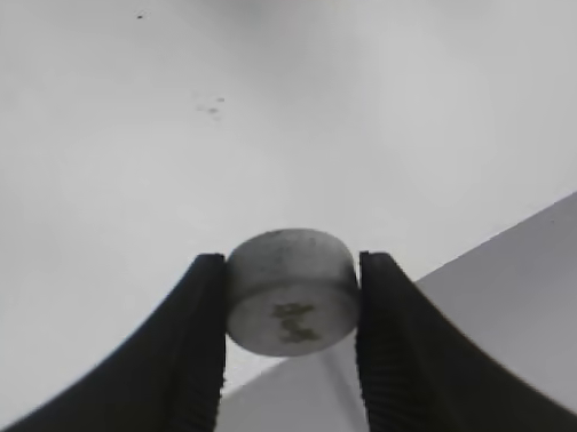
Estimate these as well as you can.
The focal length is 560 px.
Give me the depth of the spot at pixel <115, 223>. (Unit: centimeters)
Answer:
From the viewpoint of this photo, the spot at pixel <115, 223> is 40.8 centimeters away.
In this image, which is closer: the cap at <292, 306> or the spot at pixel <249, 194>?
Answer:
Depth-wise, of the cap at <292, 306> and the spot at pixel <249, 194>, the nearer is the cap at <292, 306>.
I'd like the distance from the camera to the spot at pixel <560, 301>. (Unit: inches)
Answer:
The spot at pixel <560, 301> sits 23.6 inches from the camera.
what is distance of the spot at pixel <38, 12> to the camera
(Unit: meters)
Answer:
Along the camera's viewing axis, the spot at pixel <38, 12> is 0.302 meters out.
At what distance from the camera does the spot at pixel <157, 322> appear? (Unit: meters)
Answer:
Relative to the camera, the spot at pixel <157, 322> sits at a depth of 0.091 meters.
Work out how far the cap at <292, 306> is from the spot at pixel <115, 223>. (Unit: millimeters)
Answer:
distance from the cap at <292, 306> to the spot at pixel <115, 223> is roughly 322 millimeters
